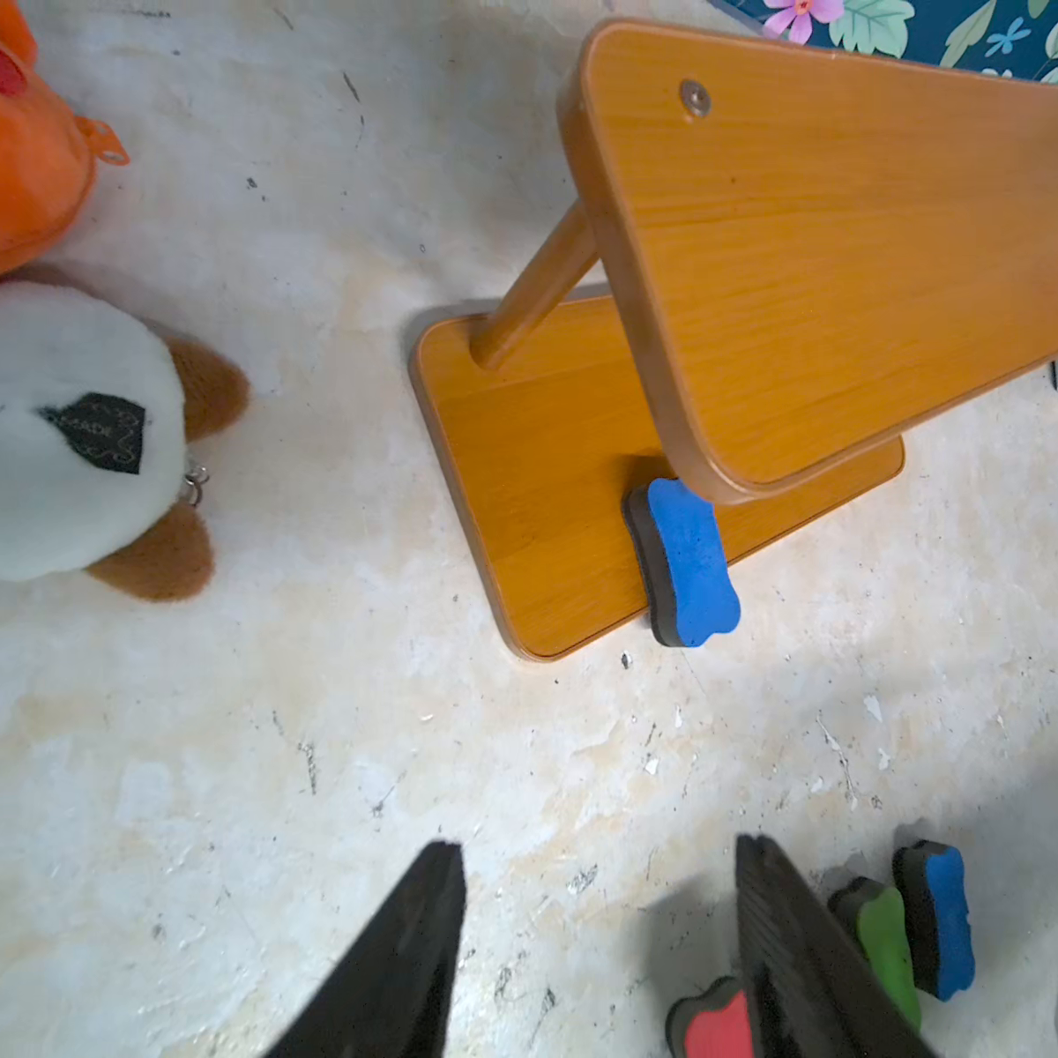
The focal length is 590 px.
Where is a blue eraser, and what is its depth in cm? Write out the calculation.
Pixel: (693, 604)
Edges: (658, 479), (704, 642)
Span in pixels = √((704 - 658)² + (642 - 479)²) = 169 px
Actual span ≈ 6.9 cm
Depth = focal length × actual span / span in pixels = 590 × 6.9 / 169 = 24.1 cm
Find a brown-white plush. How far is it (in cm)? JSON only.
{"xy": [11, 420], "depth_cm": 14.6}
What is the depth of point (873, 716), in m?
0.355
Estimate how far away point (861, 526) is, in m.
0.375
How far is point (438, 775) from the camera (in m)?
0.221
